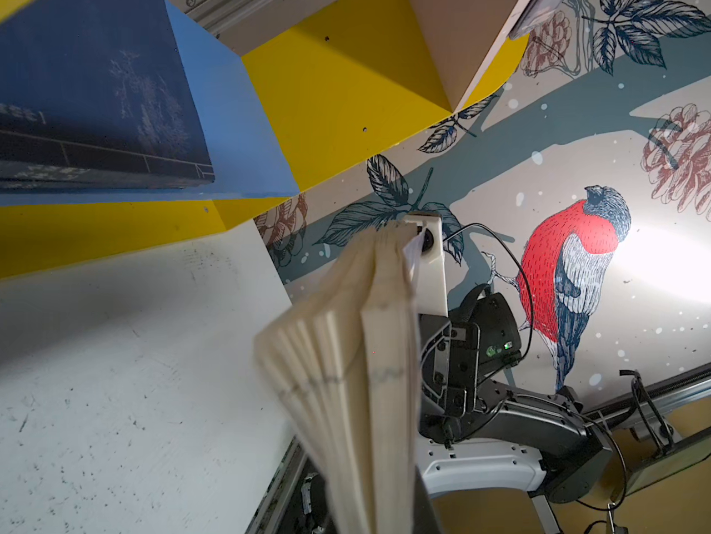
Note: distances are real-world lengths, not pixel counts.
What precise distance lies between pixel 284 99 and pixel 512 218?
0.458 metres

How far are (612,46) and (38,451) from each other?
35.41 inches

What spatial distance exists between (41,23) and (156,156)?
70 millimetres

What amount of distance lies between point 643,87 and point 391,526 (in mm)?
831

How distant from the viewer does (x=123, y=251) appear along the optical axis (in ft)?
1.308

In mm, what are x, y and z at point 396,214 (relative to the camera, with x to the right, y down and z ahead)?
(86, -99, 751)

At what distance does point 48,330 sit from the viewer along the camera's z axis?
30.8 cm

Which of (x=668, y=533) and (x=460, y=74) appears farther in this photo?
(x=668, y=533)

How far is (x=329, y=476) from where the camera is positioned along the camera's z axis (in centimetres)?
6.5

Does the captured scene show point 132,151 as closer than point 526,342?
Yes

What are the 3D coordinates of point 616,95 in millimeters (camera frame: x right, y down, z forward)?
(468, -286, 639)

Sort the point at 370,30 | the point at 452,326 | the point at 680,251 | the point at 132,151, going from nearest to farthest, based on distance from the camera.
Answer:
the point at 132,151 < the point at 452,326 < the point at 370,30 < the point at 680,251

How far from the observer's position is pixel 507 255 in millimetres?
723

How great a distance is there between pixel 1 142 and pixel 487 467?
1.777 ft

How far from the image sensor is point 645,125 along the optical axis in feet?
2.092

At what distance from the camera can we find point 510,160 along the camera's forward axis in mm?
691

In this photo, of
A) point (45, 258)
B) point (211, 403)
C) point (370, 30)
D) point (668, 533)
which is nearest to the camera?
point (45, 258)

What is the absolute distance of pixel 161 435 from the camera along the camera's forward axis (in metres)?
0.365

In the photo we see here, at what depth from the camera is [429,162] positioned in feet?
2.365

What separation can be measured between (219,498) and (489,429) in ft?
0.989

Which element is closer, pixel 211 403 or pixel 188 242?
pixel 211 403

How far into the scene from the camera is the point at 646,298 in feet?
2.285

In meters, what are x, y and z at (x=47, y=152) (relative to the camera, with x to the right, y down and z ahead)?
(-0.122, -0.043, 0.157)
